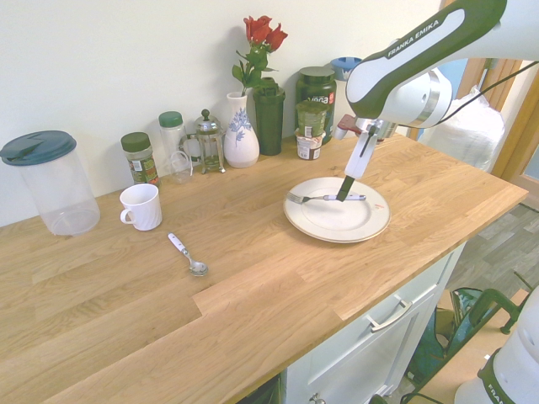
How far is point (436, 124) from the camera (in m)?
0.561
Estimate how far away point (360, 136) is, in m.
0.647
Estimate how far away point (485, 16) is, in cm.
36.1
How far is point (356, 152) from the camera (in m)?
0.629
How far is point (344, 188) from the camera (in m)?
0.760
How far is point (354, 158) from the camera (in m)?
0.634
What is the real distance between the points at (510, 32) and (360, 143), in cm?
29.2
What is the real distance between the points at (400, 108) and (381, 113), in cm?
2.9
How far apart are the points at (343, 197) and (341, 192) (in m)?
0.014
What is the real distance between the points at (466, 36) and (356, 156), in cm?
27.8
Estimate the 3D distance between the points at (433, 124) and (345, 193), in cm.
25.2
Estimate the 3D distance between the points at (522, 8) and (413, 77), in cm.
13.3
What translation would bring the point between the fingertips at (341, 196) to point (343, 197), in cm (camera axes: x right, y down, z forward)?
0.2, 0.2, -1.1
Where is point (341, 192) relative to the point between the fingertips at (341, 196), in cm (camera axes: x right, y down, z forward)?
-0.4, -0.9, -1.7
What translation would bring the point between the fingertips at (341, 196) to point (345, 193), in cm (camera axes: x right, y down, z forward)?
0.5, -0.7, -2.1
